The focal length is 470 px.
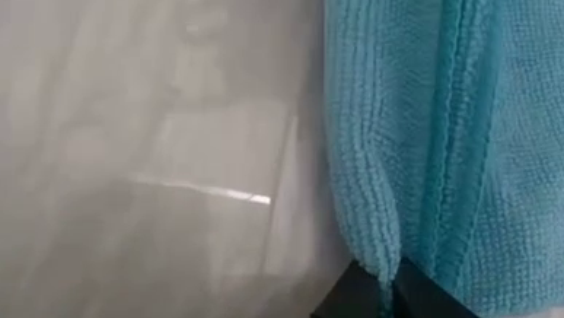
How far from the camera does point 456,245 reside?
112 mm

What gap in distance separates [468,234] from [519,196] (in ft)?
0.065

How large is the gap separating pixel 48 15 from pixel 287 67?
48 millimetres

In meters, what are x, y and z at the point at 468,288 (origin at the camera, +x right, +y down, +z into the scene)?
(0.046, 0.032, 0.110)

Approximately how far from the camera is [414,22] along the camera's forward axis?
123 mm

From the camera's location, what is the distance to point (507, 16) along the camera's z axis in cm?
13.2

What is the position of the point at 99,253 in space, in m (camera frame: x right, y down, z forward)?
(-0.035, 0.018, 0.096)

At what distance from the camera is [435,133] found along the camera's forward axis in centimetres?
11.7

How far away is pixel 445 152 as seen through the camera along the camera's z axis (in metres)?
0.116

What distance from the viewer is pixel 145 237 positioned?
0.098m

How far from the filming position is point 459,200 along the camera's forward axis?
0.115 metres

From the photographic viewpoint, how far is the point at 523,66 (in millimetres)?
130

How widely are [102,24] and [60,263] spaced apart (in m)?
0.048

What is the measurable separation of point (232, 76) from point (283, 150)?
2.0 cm

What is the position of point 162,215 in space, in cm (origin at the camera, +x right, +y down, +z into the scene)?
(-2.4, 1.2, 10.0)

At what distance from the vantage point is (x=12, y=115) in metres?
0.096

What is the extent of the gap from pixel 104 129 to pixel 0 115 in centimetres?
1.8

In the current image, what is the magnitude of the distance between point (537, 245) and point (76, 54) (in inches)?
4.61
